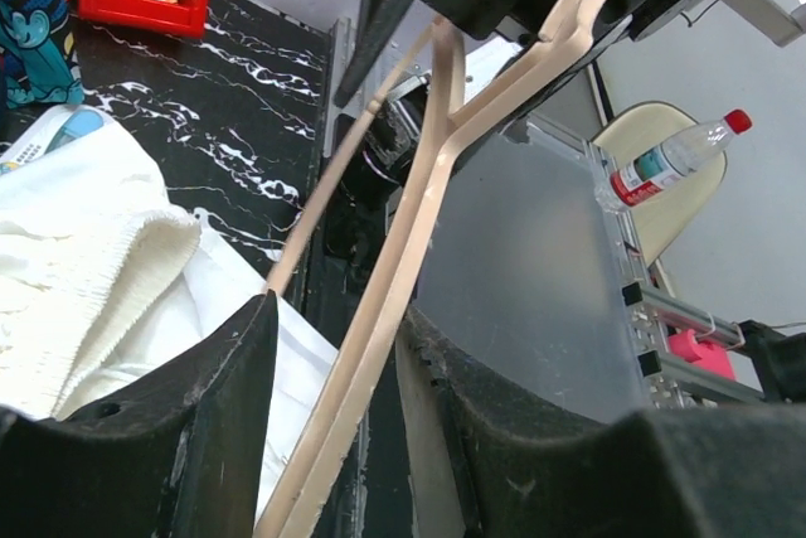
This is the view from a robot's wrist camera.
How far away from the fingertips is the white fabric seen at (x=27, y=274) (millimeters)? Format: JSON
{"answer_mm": 238}
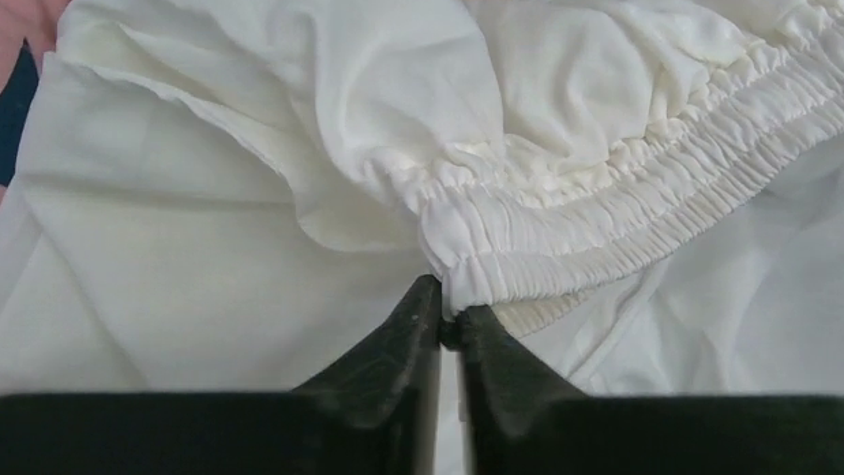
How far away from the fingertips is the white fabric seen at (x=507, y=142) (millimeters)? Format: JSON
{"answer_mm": 51}
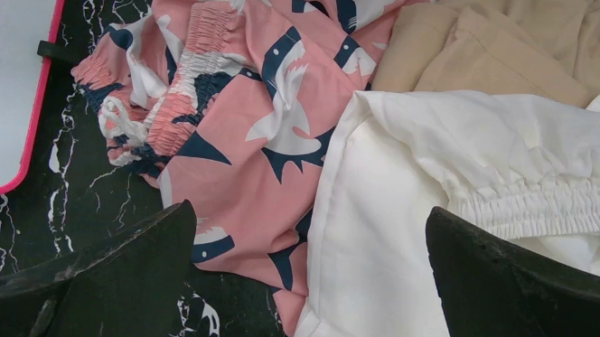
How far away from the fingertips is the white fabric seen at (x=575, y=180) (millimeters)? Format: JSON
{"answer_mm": 208}
